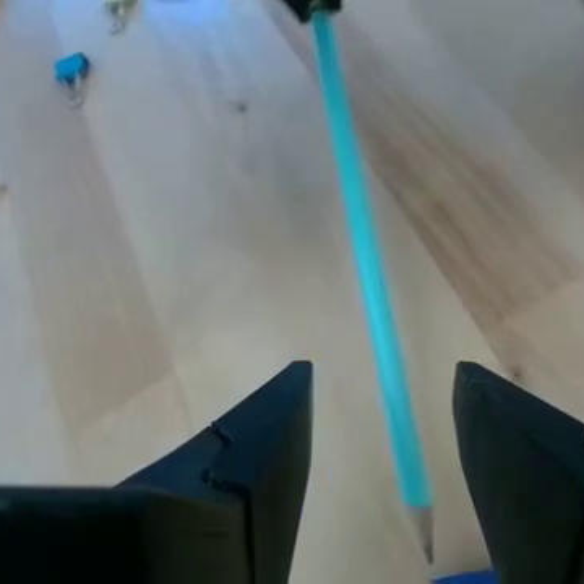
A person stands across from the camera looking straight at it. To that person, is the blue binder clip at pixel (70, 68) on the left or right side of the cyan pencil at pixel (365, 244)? right
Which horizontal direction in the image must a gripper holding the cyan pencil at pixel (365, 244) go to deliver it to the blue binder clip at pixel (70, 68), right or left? left
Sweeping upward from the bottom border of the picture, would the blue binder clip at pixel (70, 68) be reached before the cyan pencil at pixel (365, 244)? no
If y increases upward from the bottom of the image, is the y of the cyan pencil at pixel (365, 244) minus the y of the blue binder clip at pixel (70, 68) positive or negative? negative
